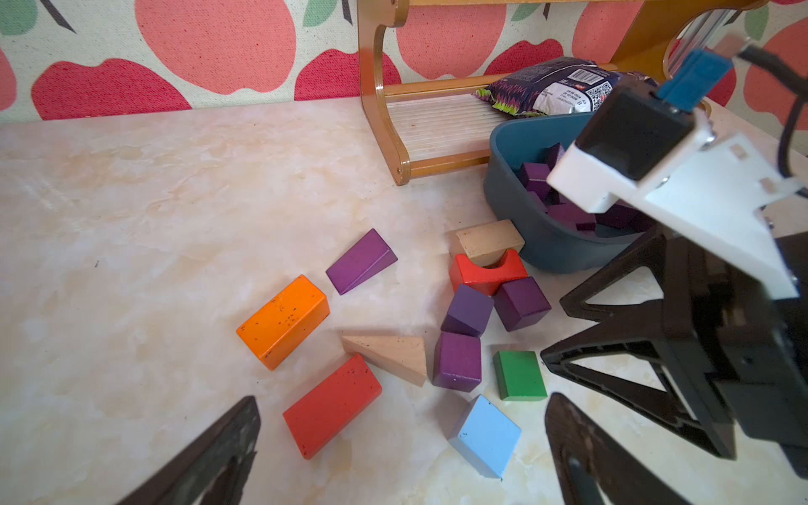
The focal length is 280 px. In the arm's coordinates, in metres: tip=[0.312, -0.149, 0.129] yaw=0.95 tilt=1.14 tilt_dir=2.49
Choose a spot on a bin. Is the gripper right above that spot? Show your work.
Bin: pixel (546, 249)
Going straight down, the gripper lands at: (387, 445)
Offset right in the image ≈ 0.135 m
Offset up in the image ≈ 0.132 m
Image right, in the arm's axes = (cos(yaw), sin(yaw)) = (cos(0.95), sin(0.95)) = (0.582, 0.813)
Image up, in the arm's axes = (-sin(yaw), cos(yaw)) = (-0.813, 0.582)
Move = offset right × image right + offset up × image up = 0.135 × (0.582, 0.813) + 0.132 × (-0.813, 0.582) = (-0.029, 0.187) m
Goal = tip + move = (0.312, -0.149) + (-0.029, 0.187) = (0.283, 0.038) m
Distance to move = √((-0.029)² + 0.187²) = 0.189 m
Lined up (within 0.02 m)? 0.189 ≥ 0.02, so no
